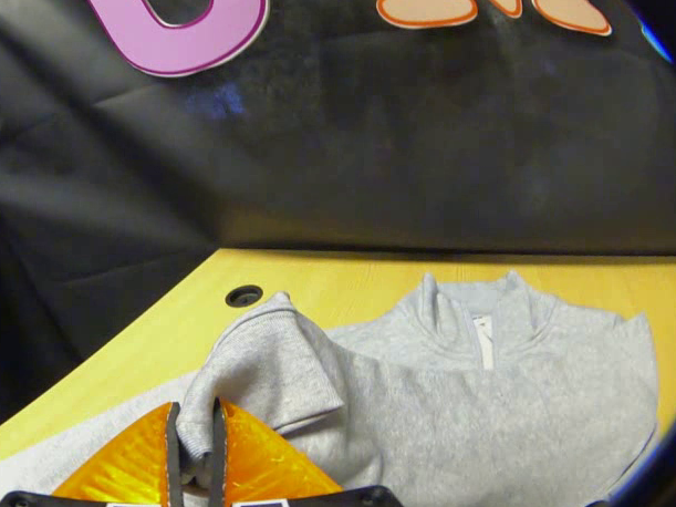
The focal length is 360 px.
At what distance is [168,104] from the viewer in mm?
396

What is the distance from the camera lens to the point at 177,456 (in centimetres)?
8.2

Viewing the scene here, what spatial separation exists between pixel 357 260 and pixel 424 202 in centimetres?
13.1

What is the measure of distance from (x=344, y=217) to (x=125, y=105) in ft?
1.16

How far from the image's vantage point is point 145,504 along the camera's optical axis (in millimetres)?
56

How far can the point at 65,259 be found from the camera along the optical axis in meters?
0.55

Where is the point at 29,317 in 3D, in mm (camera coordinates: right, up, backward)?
(-731, -188, -610)

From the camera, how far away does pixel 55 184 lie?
46.0cm

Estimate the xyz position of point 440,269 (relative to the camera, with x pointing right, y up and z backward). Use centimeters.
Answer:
(14.2, -2.3, -47.0)

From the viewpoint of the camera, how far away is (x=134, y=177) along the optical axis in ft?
1.51

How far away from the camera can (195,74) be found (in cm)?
37.1

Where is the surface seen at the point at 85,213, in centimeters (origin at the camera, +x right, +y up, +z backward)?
(-42.4, 8.3, -49.2)

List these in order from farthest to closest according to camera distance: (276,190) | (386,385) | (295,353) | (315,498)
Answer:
1. (276,190)
2. (386,385)
3. (295,353)
4. (315,498)

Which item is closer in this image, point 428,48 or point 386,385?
point 386,385

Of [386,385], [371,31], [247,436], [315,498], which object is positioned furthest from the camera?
[371,31]

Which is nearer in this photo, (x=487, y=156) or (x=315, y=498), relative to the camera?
(x=315, y=498)

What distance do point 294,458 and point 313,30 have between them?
428 millimetres

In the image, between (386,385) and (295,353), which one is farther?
(386,385)

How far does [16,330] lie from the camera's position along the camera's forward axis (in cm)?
58.9

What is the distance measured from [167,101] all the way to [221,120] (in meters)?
0.08

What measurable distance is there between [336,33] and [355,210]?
0.816ft

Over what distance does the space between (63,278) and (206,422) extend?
70.9 centimetres

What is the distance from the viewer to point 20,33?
10.95 inches
